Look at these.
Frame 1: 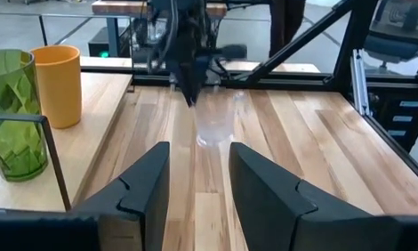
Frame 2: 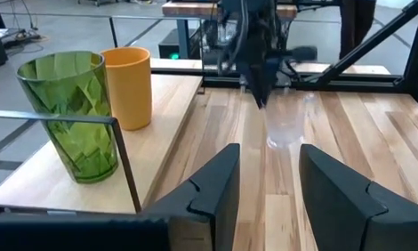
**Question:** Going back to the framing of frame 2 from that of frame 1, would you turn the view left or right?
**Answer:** left

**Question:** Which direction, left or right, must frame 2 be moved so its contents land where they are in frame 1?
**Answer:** left

